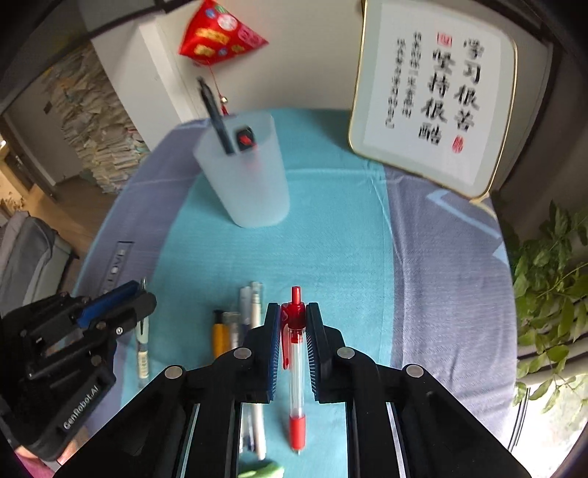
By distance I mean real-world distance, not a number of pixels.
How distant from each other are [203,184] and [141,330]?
20.2 cm

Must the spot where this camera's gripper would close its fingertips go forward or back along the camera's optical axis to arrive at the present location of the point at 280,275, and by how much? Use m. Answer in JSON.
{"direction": "forward", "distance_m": 0.076}

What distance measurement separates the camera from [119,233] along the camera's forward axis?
26.8cm

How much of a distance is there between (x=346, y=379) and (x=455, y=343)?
14.9 cm

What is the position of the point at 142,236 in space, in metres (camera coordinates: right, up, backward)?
(-0.201, 0.020, -0.256)

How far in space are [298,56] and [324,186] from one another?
0.430m

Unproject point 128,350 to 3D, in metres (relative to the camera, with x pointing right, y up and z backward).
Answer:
(-0.178, -0.108, -0.181)

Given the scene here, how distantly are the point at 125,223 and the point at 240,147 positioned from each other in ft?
0.840

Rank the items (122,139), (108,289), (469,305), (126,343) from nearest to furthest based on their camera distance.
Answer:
(469,305) → (126,343) → (108,289) → (122,139)

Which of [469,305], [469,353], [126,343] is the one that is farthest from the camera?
[126,343]

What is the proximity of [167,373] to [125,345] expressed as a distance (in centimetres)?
19.6

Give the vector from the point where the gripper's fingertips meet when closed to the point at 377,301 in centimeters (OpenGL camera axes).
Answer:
(7.2, -0.6, -5.1)

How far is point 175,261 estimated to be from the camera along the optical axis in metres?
0.229

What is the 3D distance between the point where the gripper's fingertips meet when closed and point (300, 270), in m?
0.078

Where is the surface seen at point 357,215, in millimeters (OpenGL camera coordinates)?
(67, 37, -224)

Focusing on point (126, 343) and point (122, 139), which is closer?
point (126, 343)

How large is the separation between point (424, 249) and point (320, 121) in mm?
260

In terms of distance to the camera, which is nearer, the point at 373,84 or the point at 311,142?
the point at 373,84

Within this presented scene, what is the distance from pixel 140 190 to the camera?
0.307 m

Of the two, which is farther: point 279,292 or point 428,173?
point 428,173

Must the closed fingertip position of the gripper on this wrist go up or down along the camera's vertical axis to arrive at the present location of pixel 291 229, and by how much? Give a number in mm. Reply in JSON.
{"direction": "up", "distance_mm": 59}

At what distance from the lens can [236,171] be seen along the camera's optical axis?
16.5 cm

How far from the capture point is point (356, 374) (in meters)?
0.066

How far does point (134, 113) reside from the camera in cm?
53.4

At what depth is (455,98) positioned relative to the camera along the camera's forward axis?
0.522ft

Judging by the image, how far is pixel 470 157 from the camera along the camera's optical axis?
0.613ft

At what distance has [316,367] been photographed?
74 mm
